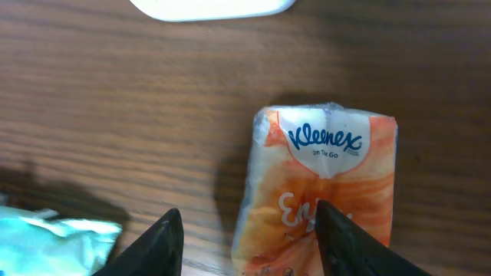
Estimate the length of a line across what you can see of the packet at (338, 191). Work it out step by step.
True size ≈ 5.4 cm
Opposite edges: (246, 186), (392, 195)
Apparent size = √((392 − 246)² + (195 − 186)²) = 146 px
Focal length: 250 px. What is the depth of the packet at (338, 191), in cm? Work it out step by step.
Distance = focal length × true size / apparent size = 250 × 5.4 / 146 = 9.2 cm
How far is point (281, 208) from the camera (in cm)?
9.2
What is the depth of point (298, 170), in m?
0.091
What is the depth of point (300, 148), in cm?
9.1
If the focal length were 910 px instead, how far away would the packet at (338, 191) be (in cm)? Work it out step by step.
Distance = focal length × true size / apparent size = 910 × 5.4 / 146 = 33.7 cm
